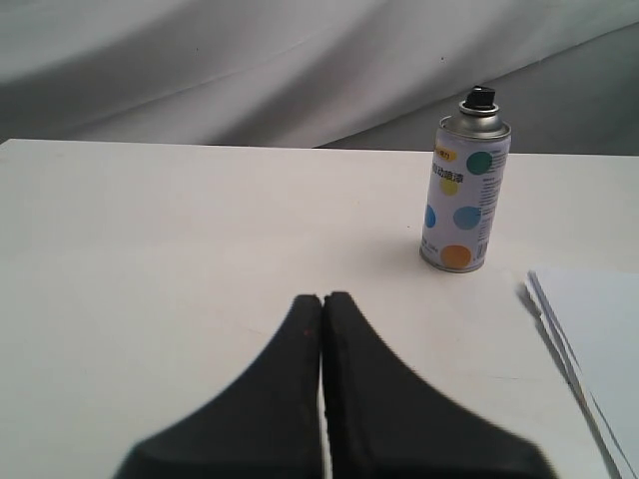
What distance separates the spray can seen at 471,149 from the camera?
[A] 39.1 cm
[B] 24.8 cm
A
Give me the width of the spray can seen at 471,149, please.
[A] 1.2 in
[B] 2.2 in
B
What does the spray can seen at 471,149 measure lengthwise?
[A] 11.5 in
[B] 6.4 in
B
